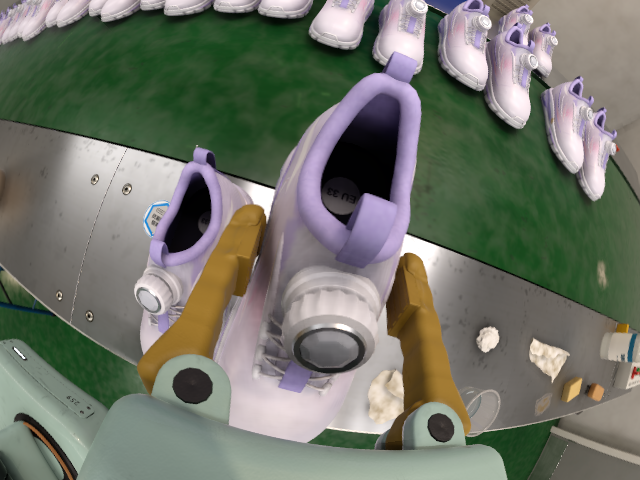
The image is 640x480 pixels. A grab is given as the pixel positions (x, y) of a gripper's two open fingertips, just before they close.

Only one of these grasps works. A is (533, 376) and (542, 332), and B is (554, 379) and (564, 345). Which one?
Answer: A

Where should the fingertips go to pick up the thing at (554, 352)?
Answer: [[538, 374], [547, 341]]

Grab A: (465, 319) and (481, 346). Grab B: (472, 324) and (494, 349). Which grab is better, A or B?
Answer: B

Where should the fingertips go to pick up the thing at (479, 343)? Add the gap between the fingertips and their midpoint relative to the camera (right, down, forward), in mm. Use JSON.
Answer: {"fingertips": [[478, 358], [488, 318]], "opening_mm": 57, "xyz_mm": [225, 135, 294]}

